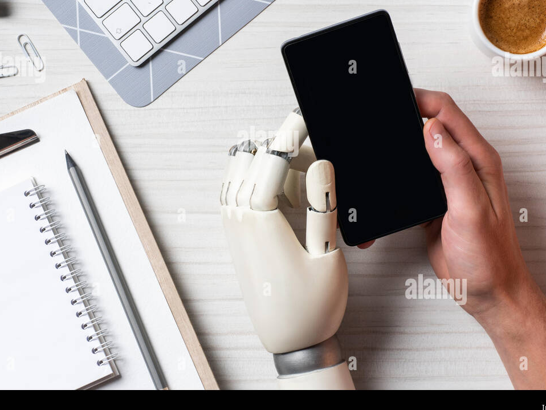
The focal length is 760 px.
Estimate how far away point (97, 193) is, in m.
0.512
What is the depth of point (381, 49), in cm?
46.9
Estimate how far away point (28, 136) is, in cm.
51.2
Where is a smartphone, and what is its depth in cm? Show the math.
Pixel: (366, 126)
Edges: (332, 26), (399, 228)
Apparent span = √((399 - 332)² + (228 - 26)²) = 213 px
Physical span ≈ 13.3 cm
Distance from the camera = focal length × physical span / apparent span = 760 × 13.3 / 213 = 47.5 cm
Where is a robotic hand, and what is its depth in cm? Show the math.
Pixel: (282, 262)
Edges: (267, 139), (314, 386)
Apparent span = √((314 - 267)² + (386 - 139)²) = 251 px
Physical span ≈ 15.6 cm
Distance from the camera = focal length × physical span / apparent span = 760 × 15.6 / 251 = 47.2 cm
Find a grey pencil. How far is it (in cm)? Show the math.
Pixel: (116, 273)
Edges: (65, 151), (163, 389)
Apparent span = √((163 - 65)² + (389 - 151)²) = 257 px
Physical span ≈ 17.1 cm
Distance from the camera = focal length × physical span / apparent span = 760 × 17.1 / 257 = 50.6 cm
